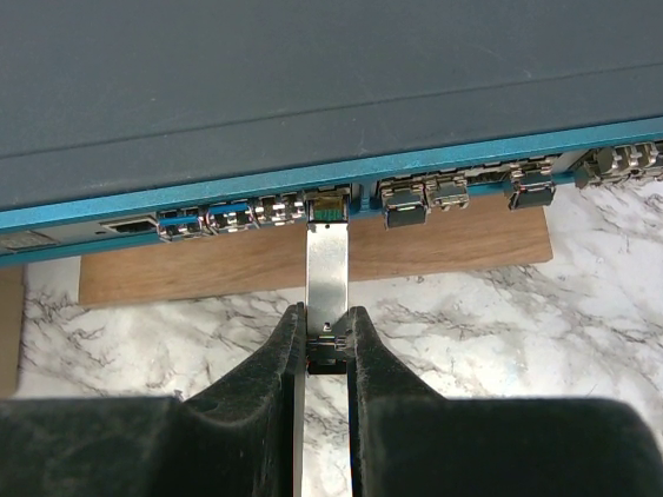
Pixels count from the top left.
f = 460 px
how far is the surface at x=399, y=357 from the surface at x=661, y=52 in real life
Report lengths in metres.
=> 0.326 m
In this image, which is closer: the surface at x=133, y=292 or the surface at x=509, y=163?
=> the surface at x=509, y=163
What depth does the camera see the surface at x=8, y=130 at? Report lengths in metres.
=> 0.132 m
